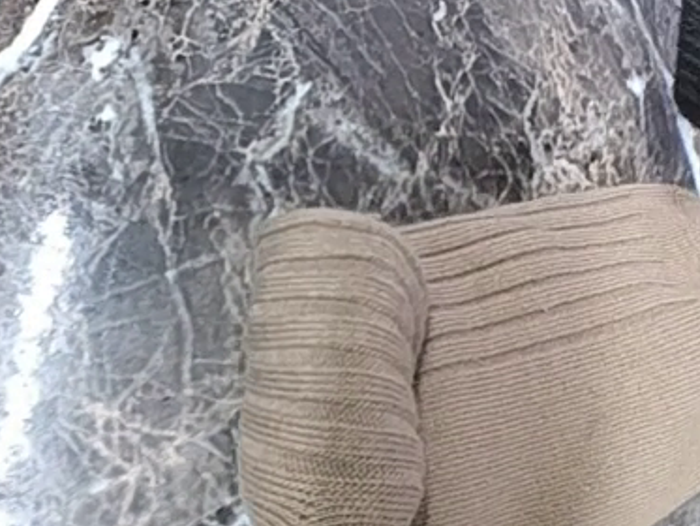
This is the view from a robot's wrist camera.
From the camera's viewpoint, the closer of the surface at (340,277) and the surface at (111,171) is the surface at (340,277).
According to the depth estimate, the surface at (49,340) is 10.6 cm from the camera.
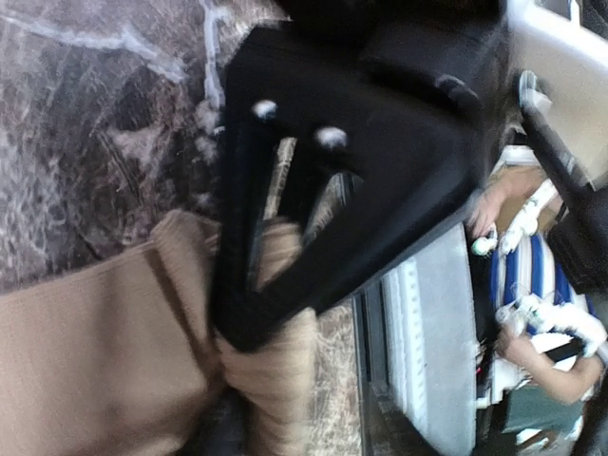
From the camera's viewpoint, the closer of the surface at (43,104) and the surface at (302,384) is the surface at (43,104).
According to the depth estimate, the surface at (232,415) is 8.7 cm from the camera.
